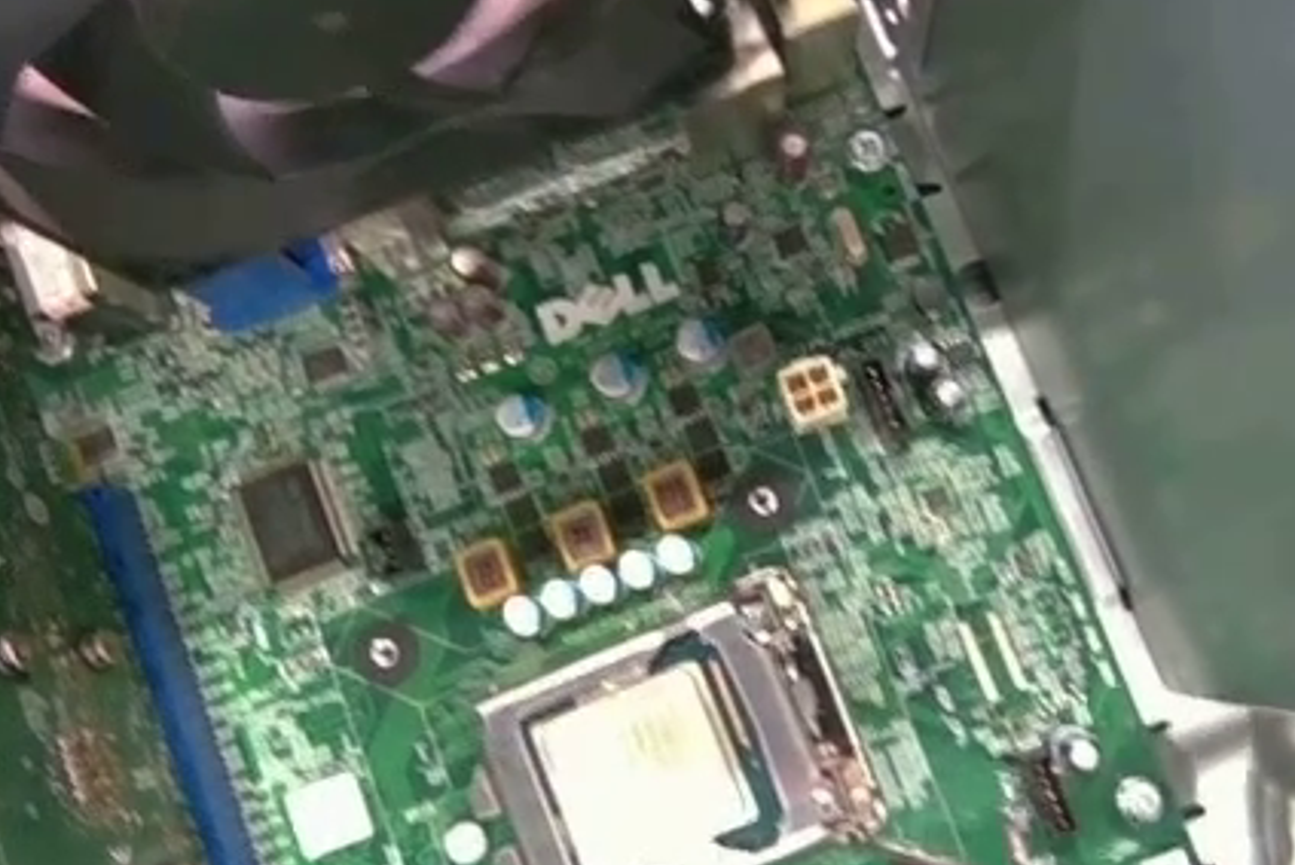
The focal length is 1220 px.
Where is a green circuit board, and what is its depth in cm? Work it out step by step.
Location: (523, 353)
Opposite edges: (230, 763), (1022, 440)
Size in pixels = sqrt((1022 - 230)**2 + (763 - 440)**2) = 855 px
Real size ~ 15.8 cm
Distance from the camera = focal length * real size / size in pixels = 1220 * 15.8 / 855 = 22.5 cm
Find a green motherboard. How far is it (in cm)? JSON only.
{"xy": [627, 597], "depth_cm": 22.3}
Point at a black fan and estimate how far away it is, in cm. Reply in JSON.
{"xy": [206, 7], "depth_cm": 12.6}
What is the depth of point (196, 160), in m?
0.16
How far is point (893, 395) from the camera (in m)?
0.22
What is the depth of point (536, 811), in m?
0.21
